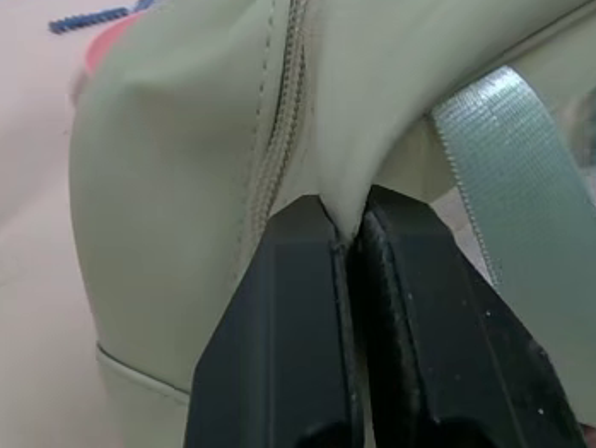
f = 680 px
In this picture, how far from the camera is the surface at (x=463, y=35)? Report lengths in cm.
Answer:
10.2 centimeters
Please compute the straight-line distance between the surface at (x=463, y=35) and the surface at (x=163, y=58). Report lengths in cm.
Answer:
5.5 centimeters
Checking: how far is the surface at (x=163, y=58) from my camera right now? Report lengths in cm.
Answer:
12.3 centimeters
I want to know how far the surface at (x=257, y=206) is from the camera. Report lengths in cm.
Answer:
12.0 centimeters
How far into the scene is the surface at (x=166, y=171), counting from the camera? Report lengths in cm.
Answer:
13.0 centimeters
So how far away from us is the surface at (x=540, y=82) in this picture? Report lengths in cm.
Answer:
11.0 centimeters
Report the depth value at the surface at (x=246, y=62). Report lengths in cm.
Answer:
11.3 centimeters
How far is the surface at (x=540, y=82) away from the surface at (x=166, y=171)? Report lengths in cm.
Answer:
6.9 centimeters
